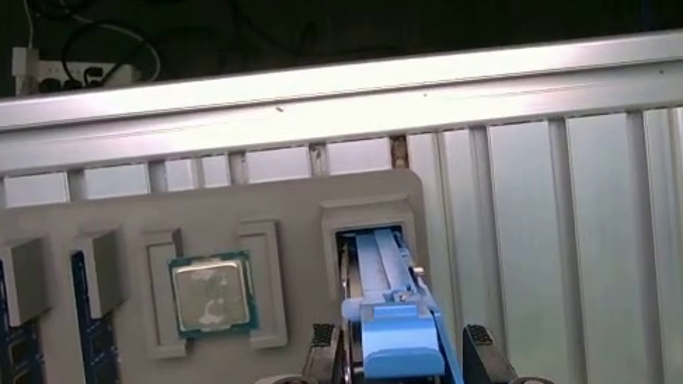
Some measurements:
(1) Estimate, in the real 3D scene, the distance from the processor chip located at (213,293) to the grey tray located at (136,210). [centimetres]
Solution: It comes to 5.5 centimetres.
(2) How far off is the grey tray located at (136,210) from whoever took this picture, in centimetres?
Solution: I'd say 26.3 centimetres.
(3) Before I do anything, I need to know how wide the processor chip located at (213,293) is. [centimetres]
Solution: I'd say 3.5 centimetres.
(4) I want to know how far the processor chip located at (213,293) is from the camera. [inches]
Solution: Close to 9.9 inches.
